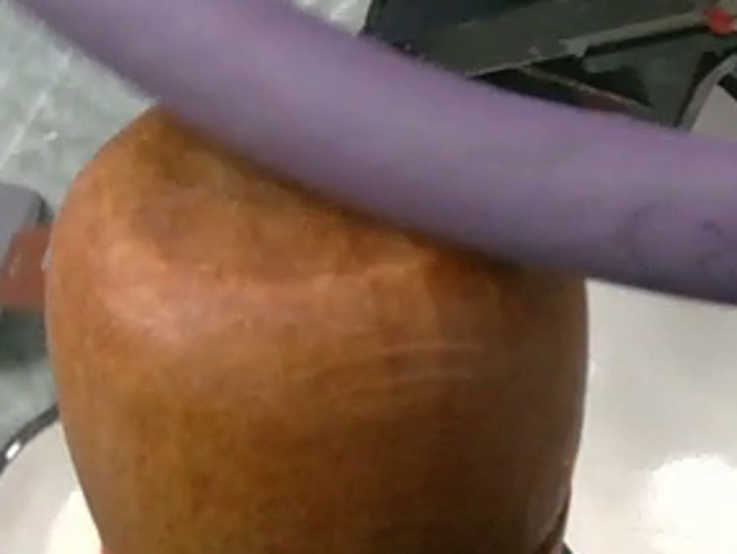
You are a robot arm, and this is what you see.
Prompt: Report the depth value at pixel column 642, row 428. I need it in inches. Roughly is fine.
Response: 11 inches

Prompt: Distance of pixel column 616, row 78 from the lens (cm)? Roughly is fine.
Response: 24 centimeters

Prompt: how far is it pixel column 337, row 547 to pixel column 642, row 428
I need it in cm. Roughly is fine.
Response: 23 centimeters

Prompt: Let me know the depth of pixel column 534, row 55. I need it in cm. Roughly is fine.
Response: 20 centimeters

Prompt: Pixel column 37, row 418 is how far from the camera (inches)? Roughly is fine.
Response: 14 inches

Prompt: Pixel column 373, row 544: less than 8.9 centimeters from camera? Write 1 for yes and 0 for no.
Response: 1

